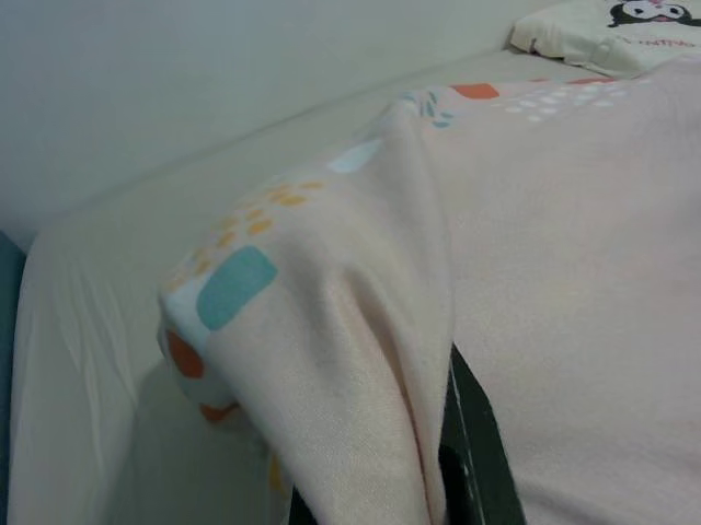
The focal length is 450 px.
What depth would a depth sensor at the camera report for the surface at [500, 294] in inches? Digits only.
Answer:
4.5
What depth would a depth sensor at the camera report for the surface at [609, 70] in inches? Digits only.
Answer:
34.4
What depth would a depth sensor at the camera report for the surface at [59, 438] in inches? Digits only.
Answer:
19.2
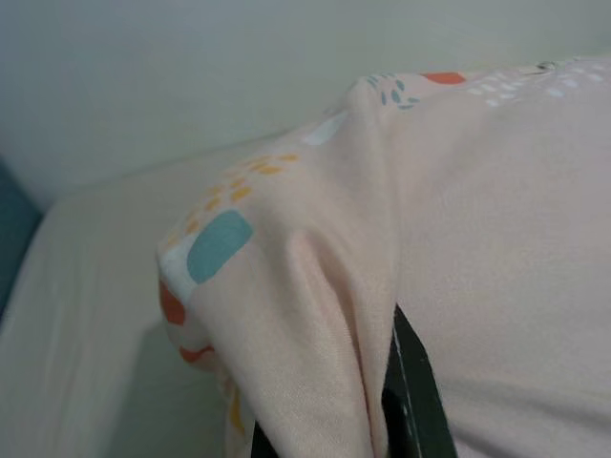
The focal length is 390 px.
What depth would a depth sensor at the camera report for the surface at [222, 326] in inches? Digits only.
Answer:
3.1
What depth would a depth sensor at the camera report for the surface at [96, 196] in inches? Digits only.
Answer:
34.8
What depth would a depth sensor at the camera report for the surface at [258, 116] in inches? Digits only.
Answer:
36.2
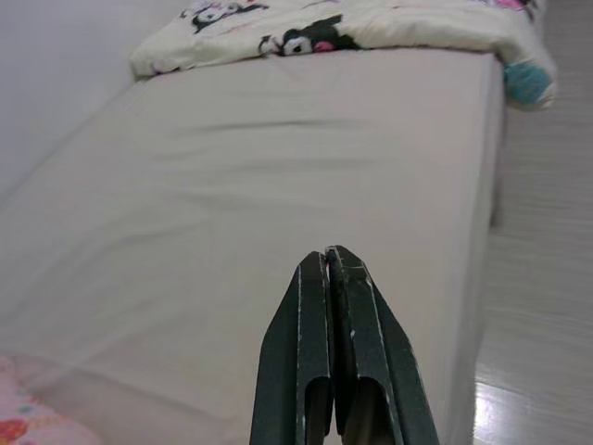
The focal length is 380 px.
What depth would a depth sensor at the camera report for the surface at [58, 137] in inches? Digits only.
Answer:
34.2
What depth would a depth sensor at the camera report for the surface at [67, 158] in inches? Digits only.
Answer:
32.5
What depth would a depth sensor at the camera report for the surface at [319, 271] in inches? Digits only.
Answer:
3.6
